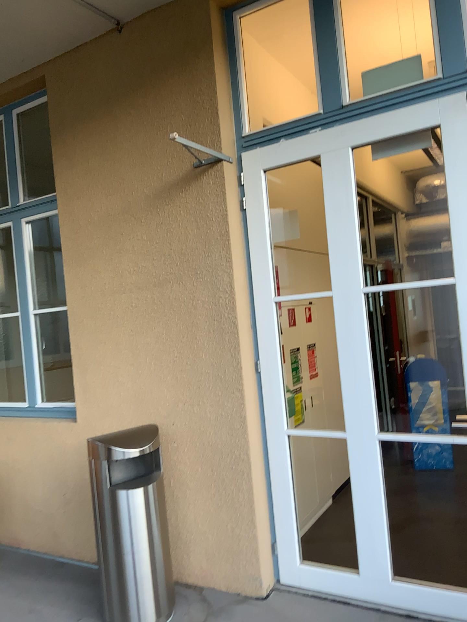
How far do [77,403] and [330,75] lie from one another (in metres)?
2.68

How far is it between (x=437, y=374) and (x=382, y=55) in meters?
2.91

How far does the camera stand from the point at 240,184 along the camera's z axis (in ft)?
10.2

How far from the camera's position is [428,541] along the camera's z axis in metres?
3.46

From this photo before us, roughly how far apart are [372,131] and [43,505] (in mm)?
3419

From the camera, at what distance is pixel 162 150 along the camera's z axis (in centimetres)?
322

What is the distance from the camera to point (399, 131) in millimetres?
2645

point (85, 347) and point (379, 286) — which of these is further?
point (85, 347)

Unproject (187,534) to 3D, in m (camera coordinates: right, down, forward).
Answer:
(-0.28, 1.42, 3.19)

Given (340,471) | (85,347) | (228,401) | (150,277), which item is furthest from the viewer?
(340,471)

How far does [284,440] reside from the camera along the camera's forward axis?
3.09 m

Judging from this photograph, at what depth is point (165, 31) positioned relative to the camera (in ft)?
10.5

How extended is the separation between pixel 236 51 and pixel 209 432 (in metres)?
2.30

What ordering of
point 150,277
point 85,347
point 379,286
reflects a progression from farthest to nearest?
point 85,347 > point 150,277 > point 379,286

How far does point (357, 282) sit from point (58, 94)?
8.25 ft

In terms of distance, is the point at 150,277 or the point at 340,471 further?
the point at 340,471

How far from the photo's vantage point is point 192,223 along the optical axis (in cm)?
313

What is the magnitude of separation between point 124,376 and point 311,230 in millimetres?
2183

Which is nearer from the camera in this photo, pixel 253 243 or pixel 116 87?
pixel 253 243

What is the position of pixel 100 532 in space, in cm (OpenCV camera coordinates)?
(-70, 121, 273)

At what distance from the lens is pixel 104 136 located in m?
3.46

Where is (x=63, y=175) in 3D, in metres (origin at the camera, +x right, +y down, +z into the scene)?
(-1.20, -0.92, 3.66)

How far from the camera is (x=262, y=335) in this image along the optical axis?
303cm
